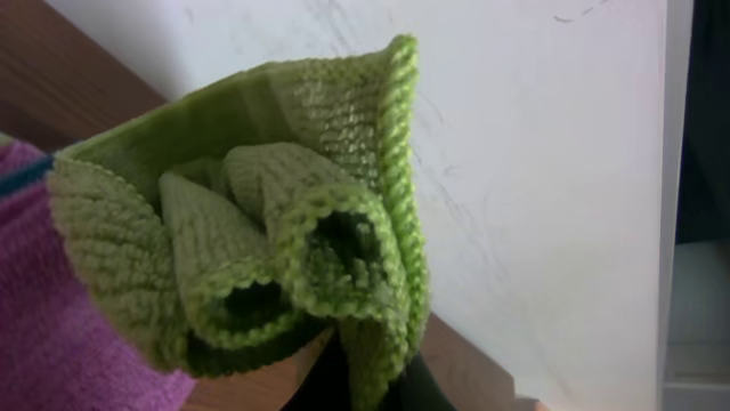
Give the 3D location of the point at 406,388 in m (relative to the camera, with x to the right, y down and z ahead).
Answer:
(0.006, 0.030, 0.060)

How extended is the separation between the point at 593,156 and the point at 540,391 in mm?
1115

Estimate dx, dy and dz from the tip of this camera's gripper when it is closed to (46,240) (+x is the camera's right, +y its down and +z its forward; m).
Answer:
(-0.137, -0.019, 0.062)

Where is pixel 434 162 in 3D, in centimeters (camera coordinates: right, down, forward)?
(7.0, -4.7, 39.5)

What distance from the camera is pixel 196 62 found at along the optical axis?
12.49 inches

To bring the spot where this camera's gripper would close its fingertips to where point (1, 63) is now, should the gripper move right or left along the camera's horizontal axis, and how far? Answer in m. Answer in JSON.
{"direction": "left", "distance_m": 0.220}

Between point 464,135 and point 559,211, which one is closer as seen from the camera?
point 464,135

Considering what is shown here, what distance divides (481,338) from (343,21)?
75.9 cm

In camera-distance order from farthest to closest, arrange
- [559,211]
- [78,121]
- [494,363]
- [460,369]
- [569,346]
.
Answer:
1. [494,363]
2. [569,346]
3. [460,369]
4. [559,211]
5. [78,121]

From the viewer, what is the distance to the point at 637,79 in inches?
11.39

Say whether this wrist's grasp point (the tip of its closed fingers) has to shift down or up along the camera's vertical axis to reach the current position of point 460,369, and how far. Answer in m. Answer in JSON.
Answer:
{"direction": "down", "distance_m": 0.302}

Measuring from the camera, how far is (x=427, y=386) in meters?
0.061

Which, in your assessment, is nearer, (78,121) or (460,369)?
(78,121)

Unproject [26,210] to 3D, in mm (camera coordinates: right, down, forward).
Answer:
(-144, 2, 155)

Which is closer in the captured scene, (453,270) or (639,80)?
(639,80)

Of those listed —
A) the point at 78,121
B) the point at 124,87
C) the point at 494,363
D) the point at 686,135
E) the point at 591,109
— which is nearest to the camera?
the point at 78,121

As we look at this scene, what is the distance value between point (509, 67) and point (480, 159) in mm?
109

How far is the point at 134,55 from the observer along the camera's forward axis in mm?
294

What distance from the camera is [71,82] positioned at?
251 mm

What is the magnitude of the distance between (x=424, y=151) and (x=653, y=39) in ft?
0.655

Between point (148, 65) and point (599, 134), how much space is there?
15.67 inches

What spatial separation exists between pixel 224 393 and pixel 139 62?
0.279 m

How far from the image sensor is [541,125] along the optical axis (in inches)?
13.34

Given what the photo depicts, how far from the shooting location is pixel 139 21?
284mm

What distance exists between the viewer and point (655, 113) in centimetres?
31.2

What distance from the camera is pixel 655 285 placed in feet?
1.820

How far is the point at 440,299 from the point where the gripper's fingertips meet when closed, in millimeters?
618
